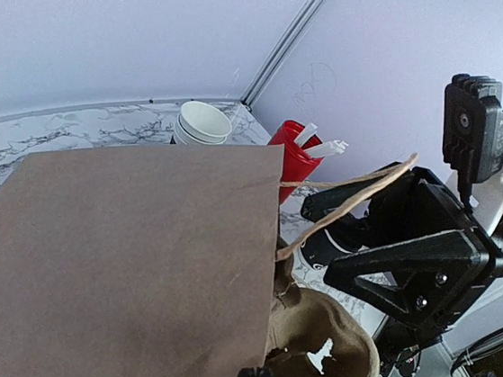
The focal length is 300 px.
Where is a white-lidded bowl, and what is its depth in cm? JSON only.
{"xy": [204, 121], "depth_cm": 46.3}
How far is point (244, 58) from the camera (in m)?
0.75
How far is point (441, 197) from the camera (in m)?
0.16
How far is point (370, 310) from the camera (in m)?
0.61
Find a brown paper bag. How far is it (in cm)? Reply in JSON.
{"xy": [116, 265], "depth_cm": 15.6}
